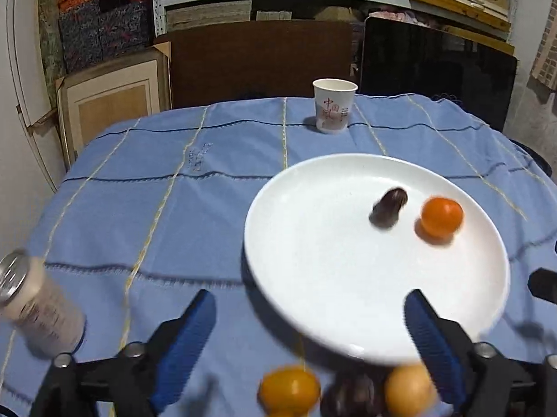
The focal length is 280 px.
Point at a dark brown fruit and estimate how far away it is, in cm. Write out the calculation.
Location: (388, 206)
Endpoints: (378, 227), (398, 187)
Span in pixels = √((398 − 378)² + (227 − 187)²) = 45 px
Actual span ≈ 4.9 cm
Distance from the camera = focal length × actual span ÷ span in pixels = 280 × 4.9 ÷ 45 = 30.5 cm
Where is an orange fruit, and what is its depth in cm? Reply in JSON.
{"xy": [441, 217], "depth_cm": 25.5}
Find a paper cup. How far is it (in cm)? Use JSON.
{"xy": [334, 106], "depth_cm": 41.4}
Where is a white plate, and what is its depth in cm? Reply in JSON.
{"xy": [314, 258], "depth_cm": 25.2}
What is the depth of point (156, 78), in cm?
96.1
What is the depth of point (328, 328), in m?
0.187
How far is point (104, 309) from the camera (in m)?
0.199
